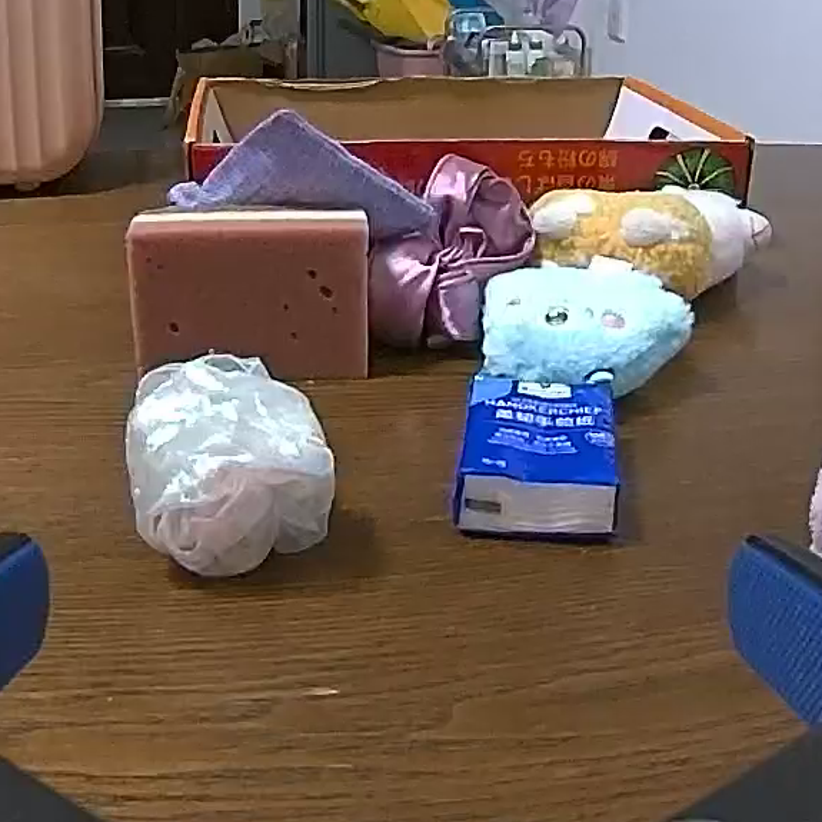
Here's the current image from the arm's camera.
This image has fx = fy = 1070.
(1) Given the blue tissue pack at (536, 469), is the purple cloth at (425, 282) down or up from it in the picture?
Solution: Up.
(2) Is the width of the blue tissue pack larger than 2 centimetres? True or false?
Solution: True.
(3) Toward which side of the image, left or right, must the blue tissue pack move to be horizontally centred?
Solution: Left.
